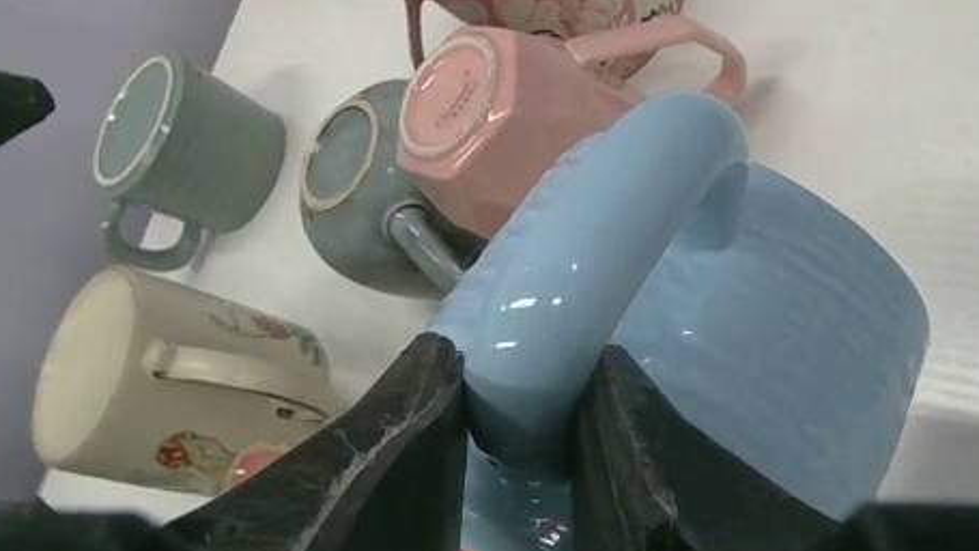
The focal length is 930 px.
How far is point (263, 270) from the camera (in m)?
0.58
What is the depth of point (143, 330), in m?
0.43
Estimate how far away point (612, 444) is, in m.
0.10
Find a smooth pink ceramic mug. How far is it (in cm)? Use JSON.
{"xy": [506, 95], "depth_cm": 30.4}
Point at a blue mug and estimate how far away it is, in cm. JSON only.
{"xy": [812, 321], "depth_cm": 16.4}
